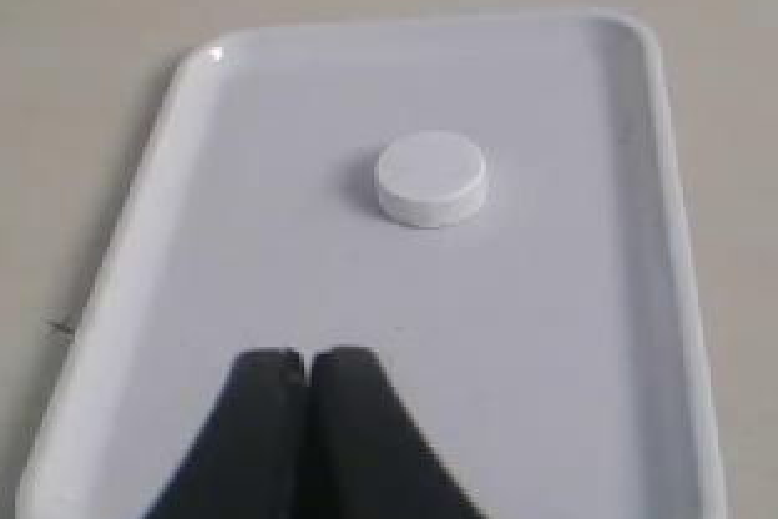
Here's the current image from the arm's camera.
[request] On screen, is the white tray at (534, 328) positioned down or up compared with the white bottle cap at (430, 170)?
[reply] down
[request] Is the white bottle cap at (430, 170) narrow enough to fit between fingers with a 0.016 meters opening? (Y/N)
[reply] N
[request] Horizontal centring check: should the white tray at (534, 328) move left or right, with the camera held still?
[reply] left
